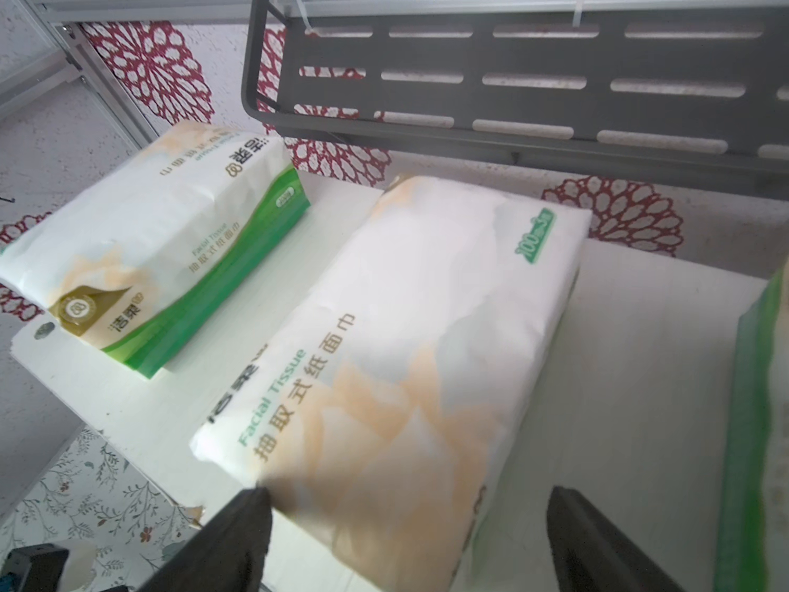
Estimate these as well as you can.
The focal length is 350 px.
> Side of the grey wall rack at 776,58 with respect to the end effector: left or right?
Right.
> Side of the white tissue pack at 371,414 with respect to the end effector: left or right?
Left.
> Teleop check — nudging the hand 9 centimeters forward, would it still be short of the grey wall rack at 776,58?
Yes.
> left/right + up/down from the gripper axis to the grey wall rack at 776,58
21.7 centimeters right, 11.9 centimeters up.
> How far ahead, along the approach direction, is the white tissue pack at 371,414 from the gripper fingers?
About 1.3 centimeters.
